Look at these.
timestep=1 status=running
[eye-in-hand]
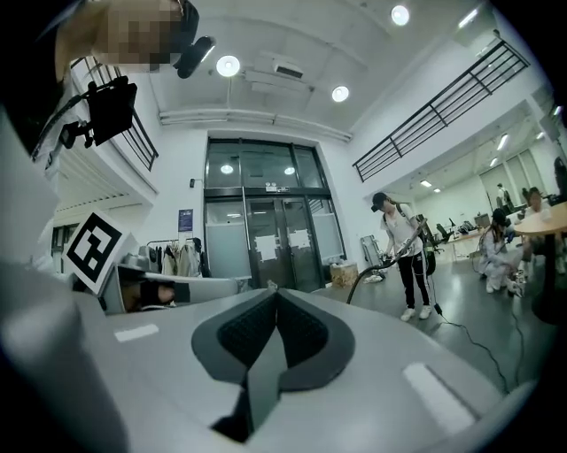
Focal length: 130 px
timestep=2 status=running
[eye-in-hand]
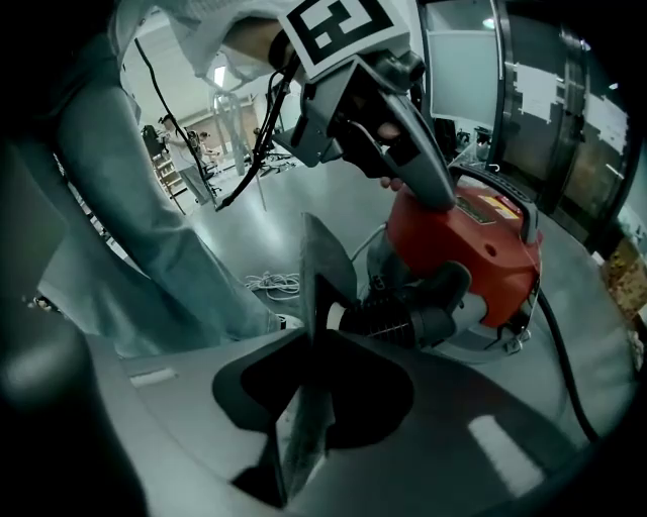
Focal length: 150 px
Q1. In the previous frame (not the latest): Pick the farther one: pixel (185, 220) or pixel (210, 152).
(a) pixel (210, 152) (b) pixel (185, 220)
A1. (a)

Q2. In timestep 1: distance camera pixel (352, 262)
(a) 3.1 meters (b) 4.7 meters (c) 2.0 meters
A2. (a)

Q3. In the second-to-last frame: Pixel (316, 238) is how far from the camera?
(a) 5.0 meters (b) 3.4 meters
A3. (b)

